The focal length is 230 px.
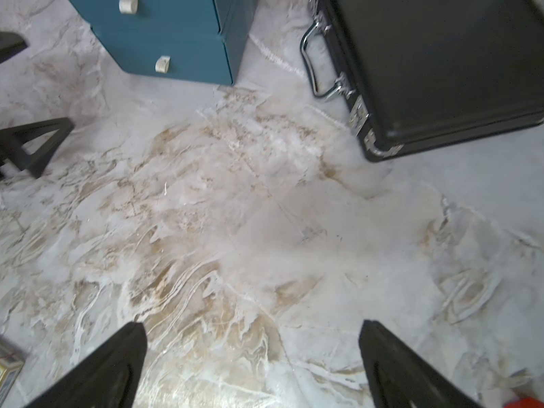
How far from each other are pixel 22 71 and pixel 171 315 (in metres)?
0.474

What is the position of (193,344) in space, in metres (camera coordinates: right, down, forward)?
(-0.087, 0.142, 0.243)

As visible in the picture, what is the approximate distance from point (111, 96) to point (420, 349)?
0.505m

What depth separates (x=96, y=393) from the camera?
63mm

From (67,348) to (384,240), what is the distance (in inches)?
14.94

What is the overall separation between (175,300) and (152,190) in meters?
0.134

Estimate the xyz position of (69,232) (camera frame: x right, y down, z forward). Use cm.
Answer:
(-26.9, 3.5, 28.2)

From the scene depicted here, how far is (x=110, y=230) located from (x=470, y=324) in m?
0.416

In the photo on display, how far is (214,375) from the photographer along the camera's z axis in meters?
0.236

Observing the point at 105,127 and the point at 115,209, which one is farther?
the point at 105,127

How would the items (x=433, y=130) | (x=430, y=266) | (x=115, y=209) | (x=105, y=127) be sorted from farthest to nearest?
(x=105, y=127)
(x=115, y=209)
(x=430, y=266)
(x=433, y=130)

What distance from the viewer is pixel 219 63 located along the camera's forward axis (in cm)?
29.1

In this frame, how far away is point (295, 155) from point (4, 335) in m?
0.410

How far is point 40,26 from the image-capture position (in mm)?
389

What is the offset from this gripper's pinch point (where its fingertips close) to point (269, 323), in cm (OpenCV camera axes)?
(0.3, 7.0, 15.3)

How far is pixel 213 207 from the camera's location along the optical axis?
28.5 cm

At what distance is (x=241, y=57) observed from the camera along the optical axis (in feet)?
1.124

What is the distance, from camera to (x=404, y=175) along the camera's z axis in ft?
0.947

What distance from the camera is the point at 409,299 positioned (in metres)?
0.252

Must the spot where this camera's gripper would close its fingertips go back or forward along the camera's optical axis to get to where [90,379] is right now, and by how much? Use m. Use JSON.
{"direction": "back", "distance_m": 0.034}

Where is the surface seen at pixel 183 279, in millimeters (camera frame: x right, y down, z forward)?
(-106, 83, 261)

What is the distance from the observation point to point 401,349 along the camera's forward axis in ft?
0.259

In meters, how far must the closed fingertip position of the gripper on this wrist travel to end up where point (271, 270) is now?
0.169

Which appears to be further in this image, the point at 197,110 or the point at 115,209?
the point at 197,110

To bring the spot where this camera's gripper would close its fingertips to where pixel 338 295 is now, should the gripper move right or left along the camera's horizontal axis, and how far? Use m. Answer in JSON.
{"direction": "right", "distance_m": 0.078}

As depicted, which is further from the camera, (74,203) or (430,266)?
(74,203)

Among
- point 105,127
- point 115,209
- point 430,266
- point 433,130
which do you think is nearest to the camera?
point 433,130
